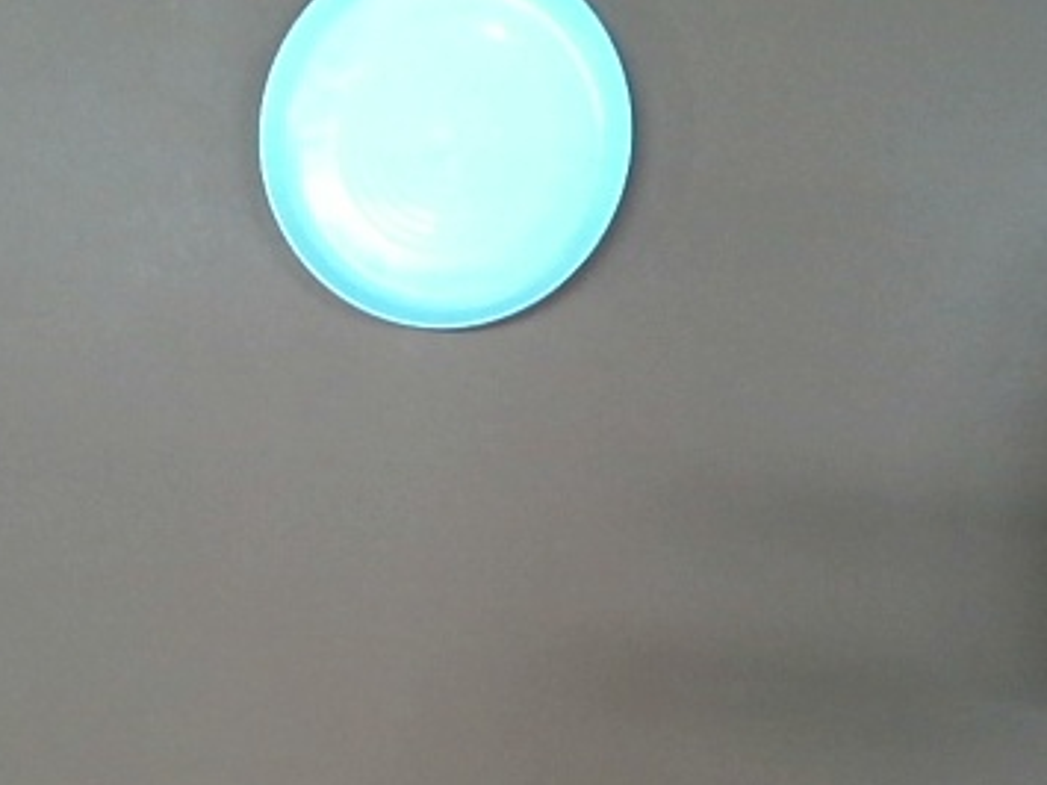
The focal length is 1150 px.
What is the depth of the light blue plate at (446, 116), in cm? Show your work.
Real size ≈ 18.4 cm
Edge pixels: (261, 134), (629, 134)
Size in the image = 629 - 261 = 368 px
Depth = focal length · real size / size in the image = 1150 · 18.4 / 368 = 57.5 cm
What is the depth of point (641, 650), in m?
0.620
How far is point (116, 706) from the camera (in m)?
0.657
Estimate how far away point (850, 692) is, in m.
0.612
